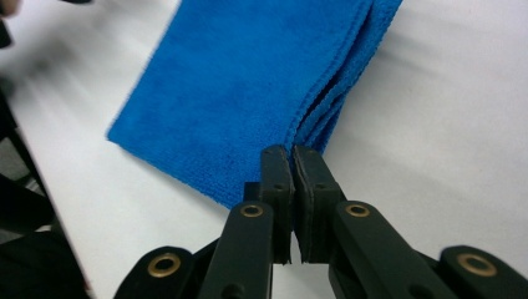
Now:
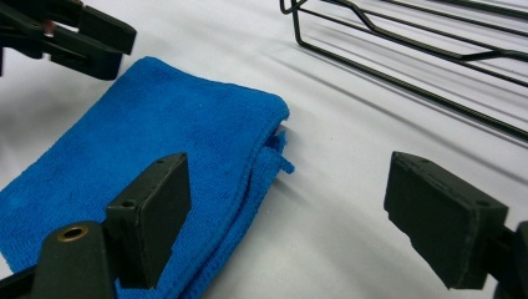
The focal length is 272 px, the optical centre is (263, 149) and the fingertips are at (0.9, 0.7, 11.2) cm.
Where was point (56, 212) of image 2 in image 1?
[171, 116]
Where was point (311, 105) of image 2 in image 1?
out of view
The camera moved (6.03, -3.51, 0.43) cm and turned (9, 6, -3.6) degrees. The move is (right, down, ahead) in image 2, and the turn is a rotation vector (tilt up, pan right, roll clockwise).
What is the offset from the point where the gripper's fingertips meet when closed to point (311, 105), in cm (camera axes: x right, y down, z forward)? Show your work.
In image 1: out of view, so can't triangulate
Depth ≈ 19.1 cm
Right of the camera = (x − centre x) × depth / focal length = (311 − 263) × 19.1 / 272 = 3.4 cm
Down from the camera = (y − centre y) × depth / focal length = (105 − 149) × 19.1 / 272 = -3.1 cm
Offset = (right, down, depth) − fingertips = (3.4, -3.1, 19.1) − (0.9, 0.7, 11.2) = (2.5, -3.8, 7.9) cm
Is that point where the fingertips would close? no
